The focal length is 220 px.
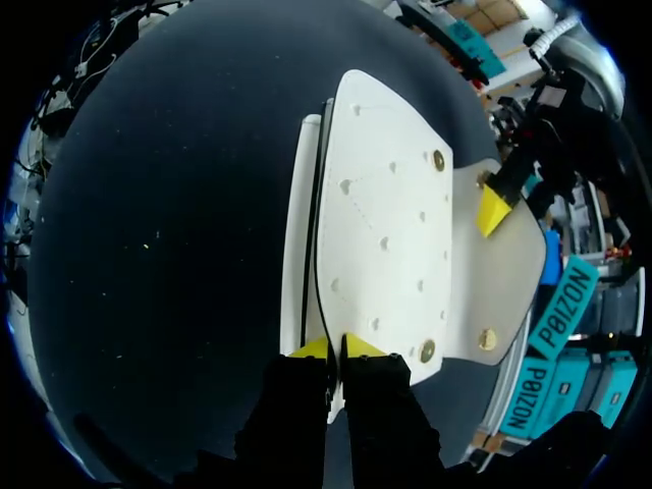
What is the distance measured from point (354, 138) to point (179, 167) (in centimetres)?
11.0

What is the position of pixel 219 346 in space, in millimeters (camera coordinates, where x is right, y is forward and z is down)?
(-70, 105, 55)

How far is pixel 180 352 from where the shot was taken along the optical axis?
3.64 inches

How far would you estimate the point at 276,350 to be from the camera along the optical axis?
0.401 feet

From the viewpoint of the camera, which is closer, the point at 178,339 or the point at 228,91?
the point at 178,339

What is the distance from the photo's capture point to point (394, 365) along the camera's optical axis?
0.241 feet

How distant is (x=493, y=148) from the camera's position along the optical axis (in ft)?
1.23

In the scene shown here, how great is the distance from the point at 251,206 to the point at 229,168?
29 mm

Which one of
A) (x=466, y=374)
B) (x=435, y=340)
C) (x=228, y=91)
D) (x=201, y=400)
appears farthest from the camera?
(x=466, y=374)

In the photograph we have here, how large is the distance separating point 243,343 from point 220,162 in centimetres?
11.3

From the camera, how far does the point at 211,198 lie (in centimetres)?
11.0

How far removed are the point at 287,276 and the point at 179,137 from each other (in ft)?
0.40

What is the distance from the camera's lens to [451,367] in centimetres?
21.2

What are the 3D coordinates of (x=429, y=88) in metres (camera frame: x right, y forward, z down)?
(0.151, 0.254, -0.272)

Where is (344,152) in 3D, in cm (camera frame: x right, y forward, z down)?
(0.4, 11.2, -5.7)

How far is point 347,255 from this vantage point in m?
0.11

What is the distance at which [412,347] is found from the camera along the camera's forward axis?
0.466 ft

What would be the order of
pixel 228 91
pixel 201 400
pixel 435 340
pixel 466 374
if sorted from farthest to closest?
pixel 466 374 > pixel 435 340 > pixel 228 91 > pixel 201 400

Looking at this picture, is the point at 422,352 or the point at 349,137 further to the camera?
the point at 422,352

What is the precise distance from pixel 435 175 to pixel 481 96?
139.37 inches

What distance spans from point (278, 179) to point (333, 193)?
4.7 centimetres

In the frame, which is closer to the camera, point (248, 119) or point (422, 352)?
point (248, 119)

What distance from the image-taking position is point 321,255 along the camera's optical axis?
0.10 m
